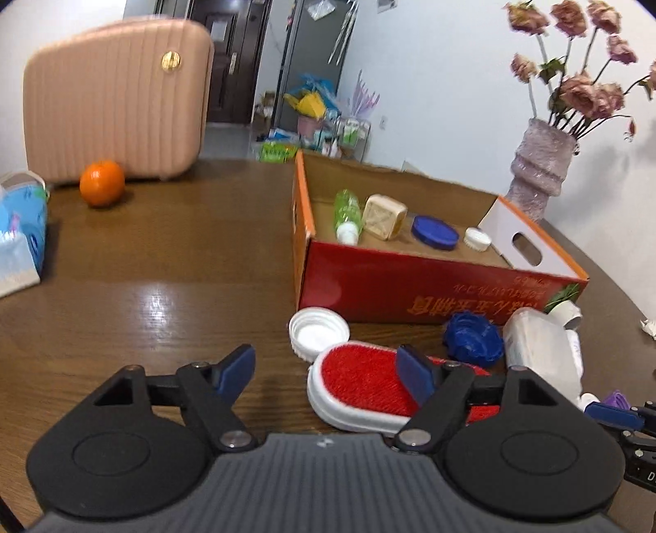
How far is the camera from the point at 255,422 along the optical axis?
0.156m

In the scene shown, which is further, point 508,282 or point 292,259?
point 292,259

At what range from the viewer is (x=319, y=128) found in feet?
7.131

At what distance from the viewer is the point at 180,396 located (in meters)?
0.085

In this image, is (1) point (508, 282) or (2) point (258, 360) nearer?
(2) point (258, 360)

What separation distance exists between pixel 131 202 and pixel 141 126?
0.105 m

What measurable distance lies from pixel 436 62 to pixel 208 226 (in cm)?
147.3

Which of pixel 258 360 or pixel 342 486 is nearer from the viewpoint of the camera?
pixel 342 486

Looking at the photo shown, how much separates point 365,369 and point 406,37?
1.953 meters

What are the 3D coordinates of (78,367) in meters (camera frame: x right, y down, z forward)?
(-0.164, 0.062, 0.146)

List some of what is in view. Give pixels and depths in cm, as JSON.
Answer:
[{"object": "upturned white cap", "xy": [318, 332], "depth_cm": 20.2}]

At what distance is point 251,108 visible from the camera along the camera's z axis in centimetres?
398.2

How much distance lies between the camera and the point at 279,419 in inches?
6.35

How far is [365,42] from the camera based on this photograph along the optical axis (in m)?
1.918

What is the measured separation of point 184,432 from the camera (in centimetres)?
5.7

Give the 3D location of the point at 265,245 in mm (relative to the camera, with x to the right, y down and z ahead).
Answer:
(-61, -29, 303)

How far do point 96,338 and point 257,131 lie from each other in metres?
4.025

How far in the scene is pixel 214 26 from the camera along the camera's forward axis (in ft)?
9.952
